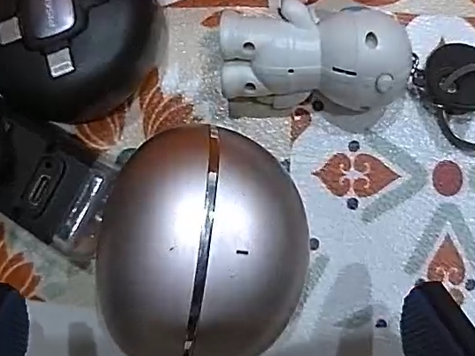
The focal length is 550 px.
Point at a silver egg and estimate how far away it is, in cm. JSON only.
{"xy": [205, 252], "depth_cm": 12.2}
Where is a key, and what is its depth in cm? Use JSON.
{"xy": [471, 75], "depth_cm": 14.2}
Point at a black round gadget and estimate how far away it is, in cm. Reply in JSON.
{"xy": [67, 27], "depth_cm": 14.0}
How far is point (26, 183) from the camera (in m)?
0.14
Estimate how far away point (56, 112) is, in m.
0.14
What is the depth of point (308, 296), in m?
0.14
